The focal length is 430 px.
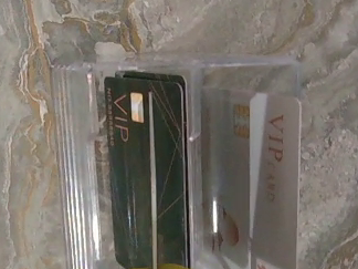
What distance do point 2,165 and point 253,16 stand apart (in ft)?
0.429

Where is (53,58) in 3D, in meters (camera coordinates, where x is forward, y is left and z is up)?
(0.182, 0.054, 0.033)

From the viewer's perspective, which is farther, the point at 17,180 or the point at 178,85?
the point at 17,180

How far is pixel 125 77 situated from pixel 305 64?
0.088 metres

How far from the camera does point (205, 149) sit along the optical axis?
7.16 inches

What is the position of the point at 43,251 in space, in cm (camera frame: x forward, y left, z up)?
(20.0, 6.4, -5.5)

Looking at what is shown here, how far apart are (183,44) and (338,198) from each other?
110 mm

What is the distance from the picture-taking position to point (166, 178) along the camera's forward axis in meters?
0.152

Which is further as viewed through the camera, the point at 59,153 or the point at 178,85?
the point at 59,153

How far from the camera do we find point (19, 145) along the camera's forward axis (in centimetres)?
18.7

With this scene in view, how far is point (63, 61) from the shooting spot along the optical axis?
184mm

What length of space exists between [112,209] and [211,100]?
0.210ft

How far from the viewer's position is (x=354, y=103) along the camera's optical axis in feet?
0.698

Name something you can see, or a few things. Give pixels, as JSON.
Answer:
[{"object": "clear plastic tray", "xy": [75, 188]}, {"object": "thin dark credit card", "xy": [153, 188]}]

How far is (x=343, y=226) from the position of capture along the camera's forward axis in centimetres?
22.6

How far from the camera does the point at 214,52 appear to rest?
195mm

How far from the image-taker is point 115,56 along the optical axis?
0.187 metres

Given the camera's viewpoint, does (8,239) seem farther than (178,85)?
Yes
